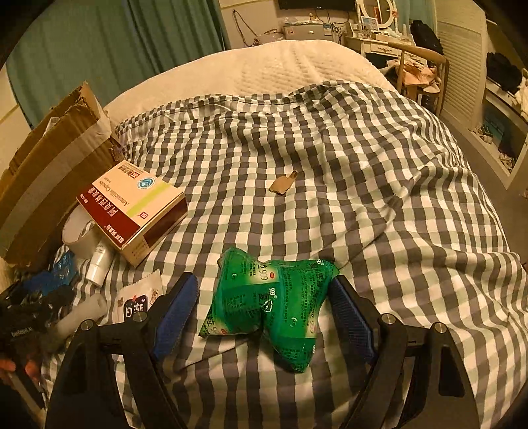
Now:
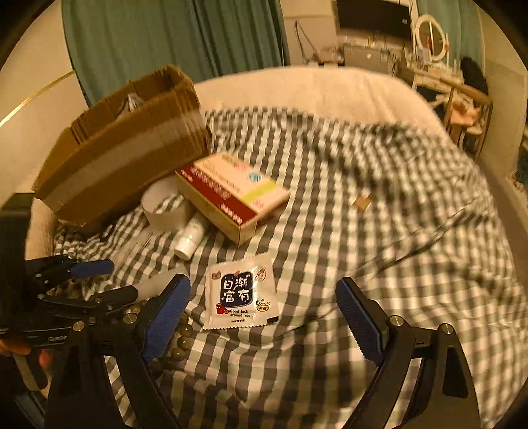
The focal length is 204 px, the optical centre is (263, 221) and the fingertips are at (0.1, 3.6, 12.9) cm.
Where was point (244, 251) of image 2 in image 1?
[141, 271]
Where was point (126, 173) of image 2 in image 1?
[48, 205]
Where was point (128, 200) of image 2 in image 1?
[58, 231]
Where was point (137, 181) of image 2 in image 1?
[61, 209]
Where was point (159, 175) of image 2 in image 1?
[76, 201]
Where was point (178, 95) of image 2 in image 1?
[72, 116]
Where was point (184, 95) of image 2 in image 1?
[78, 113]
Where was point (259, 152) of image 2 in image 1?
[168, 150]
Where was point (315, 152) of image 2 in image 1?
[228, 135]
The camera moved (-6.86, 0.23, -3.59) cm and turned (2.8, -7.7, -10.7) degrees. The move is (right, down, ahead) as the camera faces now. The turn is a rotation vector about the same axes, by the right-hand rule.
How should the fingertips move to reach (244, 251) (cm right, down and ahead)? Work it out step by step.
In image 1: (141, 271)
Lens distortion: too large to triangulate
Depth ~ 18.9 cm
Right of the camera ~ -1.9 cm
Down from the camera ~ 2.9 cm
From the fingertips = (right, down, depth) - fingertips = (-1.9, 2.9, 18.9) - (0.1, 3.6, 12.9) = (-2.0, -0.7, 6.0) cm
If I closed now, would that point be between the fingertips? no
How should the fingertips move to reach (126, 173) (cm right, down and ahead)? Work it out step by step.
In image 1: (48, 205)
Lens distortion: too large to triangulate
Depth ~ 22.4 cm
Right of the camera ~ -18.4 cm
Down from the camera ~ -6.5 cm
From the fingertips = (right, down, depth) - fingertips = (-18.4, -6.5, 22.4) - (0.1, 3.6, 12.9) = (-18.5, -10.1, 9.5) cm
If I closed now, would that point be between the fingertips? no
